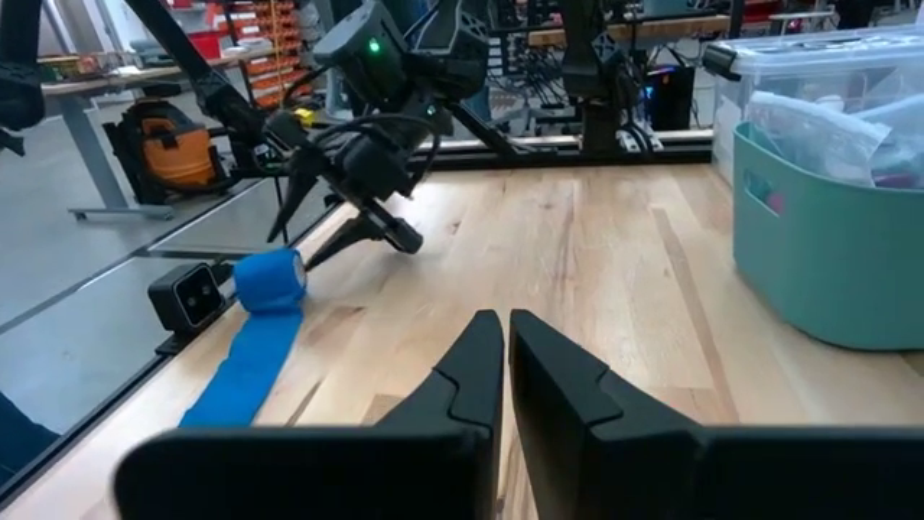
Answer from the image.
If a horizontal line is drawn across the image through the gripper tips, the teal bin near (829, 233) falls above it.
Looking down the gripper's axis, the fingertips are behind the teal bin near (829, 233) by 6.9 inches.
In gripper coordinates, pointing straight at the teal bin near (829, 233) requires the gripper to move down.
